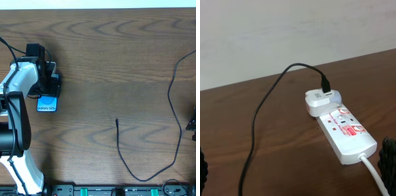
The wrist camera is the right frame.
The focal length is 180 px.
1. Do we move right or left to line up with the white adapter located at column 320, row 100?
right
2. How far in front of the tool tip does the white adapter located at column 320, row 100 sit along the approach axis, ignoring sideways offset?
25.1 cm
